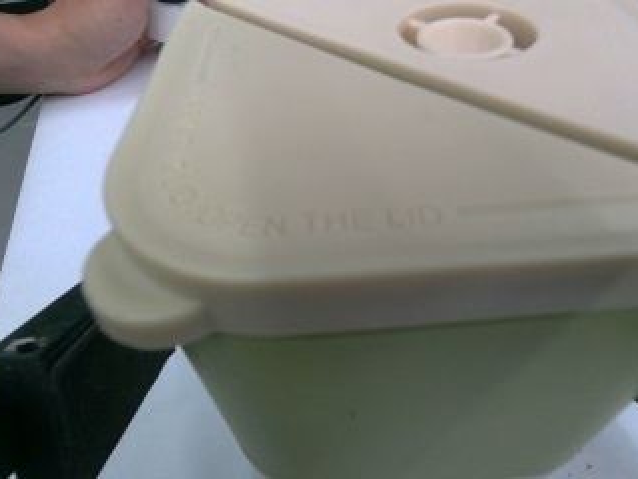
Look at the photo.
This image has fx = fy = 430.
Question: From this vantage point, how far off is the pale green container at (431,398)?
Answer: About 38 millimetres from the camera.

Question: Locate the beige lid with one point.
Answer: (413,188)

